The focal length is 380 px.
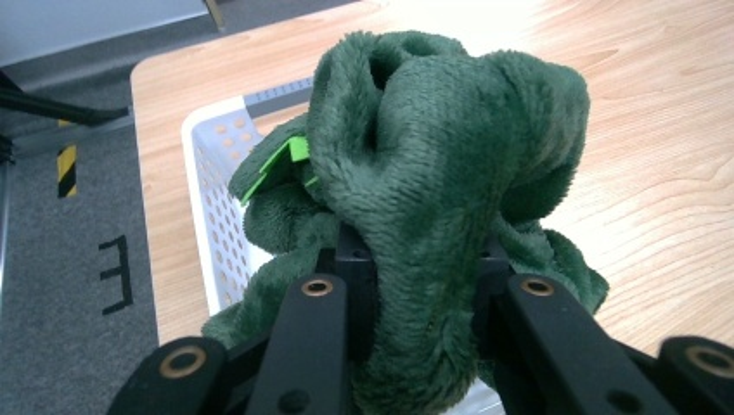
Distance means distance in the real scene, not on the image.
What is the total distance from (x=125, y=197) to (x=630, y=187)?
115.9 cm

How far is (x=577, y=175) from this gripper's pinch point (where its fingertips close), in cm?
26.9

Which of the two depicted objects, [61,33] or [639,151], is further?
[61,33]

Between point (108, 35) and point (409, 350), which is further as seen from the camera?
point (108, 35)

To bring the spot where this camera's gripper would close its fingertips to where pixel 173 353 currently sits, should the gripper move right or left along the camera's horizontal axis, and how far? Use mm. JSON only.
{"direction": "left", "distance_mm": 41}

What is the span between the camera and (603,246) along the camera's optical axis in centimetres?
28.9

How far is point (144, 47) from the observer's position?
1.265m

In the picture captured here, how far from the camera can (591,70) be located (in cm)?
37.7

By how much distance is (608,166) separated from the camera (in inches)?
12.70

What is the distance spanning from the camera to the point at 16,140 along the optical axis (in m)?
1.154

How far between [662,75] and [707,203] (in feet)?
0.477

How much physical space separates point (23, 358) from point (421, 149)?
3.917 ft

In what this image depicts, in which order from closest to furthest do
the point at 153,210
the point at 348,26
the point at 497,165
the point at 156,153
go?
the point at 497,165 → the point at 153,210 → the point at 156,153 → the point at 348,26

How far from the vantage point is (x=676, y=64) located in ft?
1.232

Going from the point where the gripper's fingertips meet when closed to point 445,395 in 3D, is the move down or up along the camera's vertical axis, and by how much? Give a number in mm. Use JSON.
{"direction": "down", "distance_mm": 33}

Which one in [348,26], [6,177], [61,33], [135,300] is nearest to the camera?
[348,26]

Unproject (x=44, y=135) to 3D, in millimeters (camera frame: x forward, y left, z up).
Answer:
(1158, 1005, 224)

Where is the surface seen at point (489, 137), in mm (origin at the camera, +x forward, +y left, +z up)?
(70, -23, 13)

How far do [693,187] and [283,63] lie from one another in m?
0.396

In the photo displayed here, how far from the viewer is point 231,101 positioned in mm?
273

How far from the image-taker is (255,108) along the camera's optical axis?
276 mm

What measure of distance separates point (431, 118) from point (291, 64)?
1.198 feet

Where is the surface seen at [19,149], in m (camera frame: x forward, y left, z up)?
(1.139, 1.061, 0.178)

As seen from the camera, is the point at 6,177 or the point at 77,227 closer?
the point at 77,227

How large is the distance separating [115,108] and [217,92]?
1.059m

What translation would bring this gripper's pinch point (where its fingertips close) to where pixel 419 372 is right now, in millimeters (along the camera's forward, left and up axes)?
(-35, -1, -27)

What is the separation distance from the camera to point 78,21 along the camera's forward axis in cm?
117.5
